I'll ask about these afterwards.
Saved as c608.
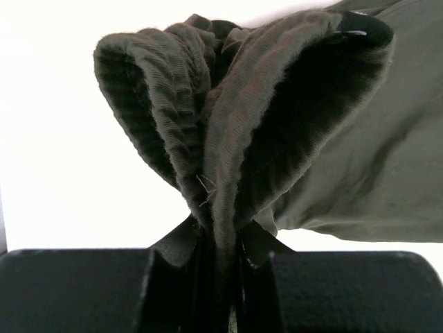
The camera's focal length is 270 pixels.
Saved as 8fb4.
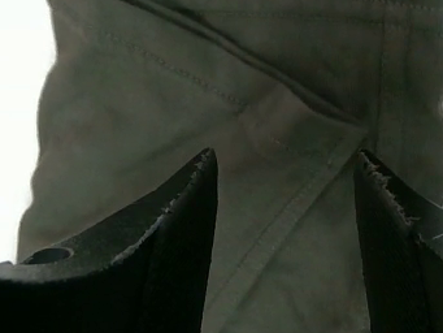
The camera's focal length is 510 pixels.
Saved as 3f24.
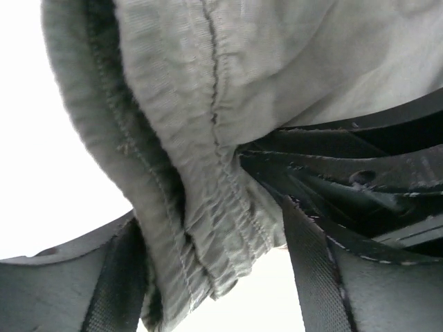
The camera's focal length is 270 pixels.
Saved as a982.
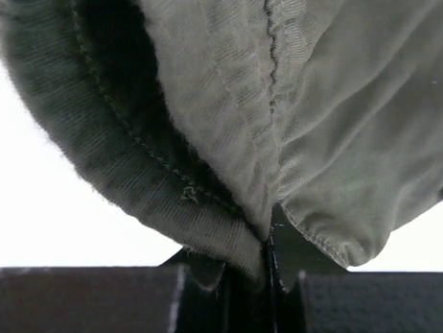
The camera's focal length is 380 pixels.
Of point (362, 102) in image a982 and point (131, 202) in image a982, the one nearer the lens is point (131, 202) in image a982.
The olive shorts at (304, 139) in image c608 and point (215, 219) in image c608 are 54 millimeters apart.
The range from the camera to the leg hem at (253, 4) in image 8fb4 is 158 millimeters.
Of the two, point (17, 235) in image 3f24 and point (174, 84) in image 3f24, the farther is point (17, 235) in image 3f24.
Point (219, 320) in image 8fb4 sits 196 millimeters from the camera.
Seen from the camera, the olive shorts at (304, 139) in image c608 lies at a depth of 113 millimeters.
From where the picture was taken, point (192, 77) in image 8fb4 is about 167 millimeters away.
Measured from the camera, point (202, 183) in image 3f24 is 125 millimeters away.
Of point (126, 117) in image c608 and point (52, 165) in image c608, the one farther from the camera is point (52, 165) in image c608.
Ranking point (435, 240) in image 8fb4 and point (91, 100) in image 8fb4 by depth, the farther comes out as point (91, 100) in image 8fb4.
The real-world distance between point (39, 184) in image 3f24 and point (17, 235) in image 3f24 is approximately 32 millimeters.
